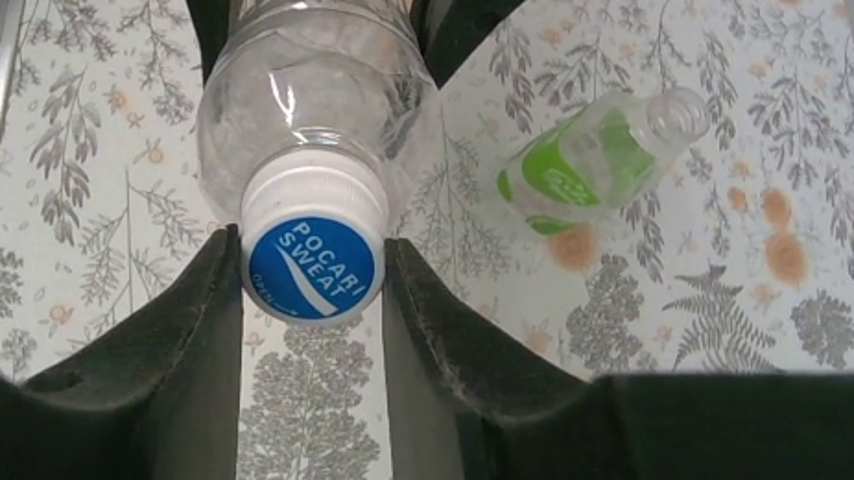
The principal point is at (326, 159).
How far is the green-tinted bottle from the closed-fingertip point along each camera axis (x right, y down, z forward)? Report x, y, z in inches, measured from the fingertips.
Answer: (5.8, -0.7, 10.1)
